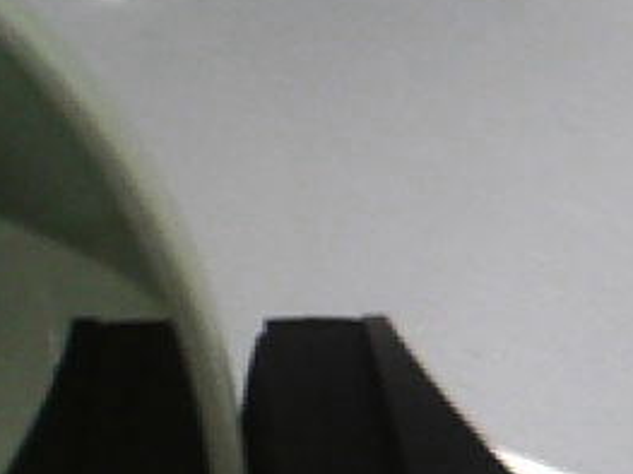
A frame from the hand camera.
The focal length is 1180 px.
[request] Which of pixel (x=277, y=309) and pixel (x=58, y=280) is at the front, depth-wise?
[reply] pixel (x=58, y=280)
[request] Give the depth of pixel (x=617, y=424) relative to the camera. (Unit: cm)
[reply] 24.4
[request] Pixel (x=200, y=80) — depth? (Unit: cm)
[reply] 23.4
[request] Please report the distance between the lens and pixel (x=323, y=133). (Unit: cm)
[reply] 23.6
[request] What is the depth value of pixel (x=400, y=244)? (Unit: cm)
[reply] 23.9
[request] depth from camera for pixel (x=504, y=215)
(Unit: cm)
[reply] 23.8
